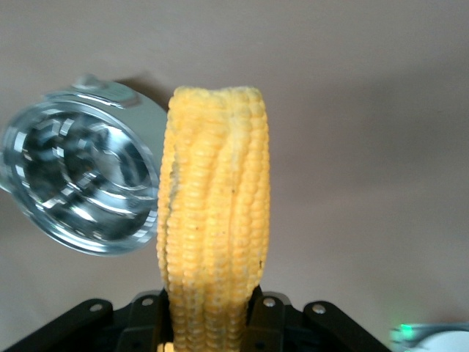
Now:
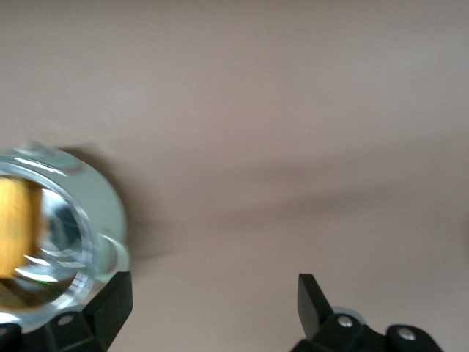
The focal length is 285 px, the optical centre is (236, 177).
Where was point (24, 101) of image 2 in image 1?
[72, 31]
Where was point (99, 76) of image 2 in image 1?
out of view
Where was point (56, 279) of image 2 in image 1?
[134, 213]
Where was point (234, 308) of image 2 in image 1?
[306, 238]
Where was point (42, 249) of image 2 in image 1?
[116, 184]
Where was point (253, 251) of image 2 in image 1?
[328, 181]
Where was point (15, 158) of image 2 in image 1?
[74, 94]
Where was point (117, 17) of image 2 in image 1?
out of view
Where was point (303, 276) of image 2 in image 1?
on the gripper
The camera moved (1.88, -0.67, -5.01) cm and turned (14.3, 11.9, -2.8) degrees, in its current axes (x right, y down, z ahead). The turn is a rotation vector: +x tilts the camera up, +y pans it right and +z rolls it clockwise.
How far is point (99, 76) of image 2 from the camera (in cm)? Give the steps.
Same point in image 1: out of view, so can't triangulate
Depth by eye ≈ 47.5 cm
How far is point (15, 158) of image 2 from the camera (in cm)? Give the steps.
Same point in image 1: (74, 94)
Lens distortion: small
Corrected for the turn = (74, 94) rotated by (-14.3, -11.9, 2.8) degrees = (-2, 151)
Shift in x = -2 - 15 = -17 px
Pixels from centre = -2 - 236 = -238 px
Depth = (focal length · move right - pixels from centre · move ahead) / shift = (285 · 1.88 - (-238) · (-5.01)) / (-17) = (535.8 - 1192.38) / (-17) = -656.58 / (-17) = 38.6 cm
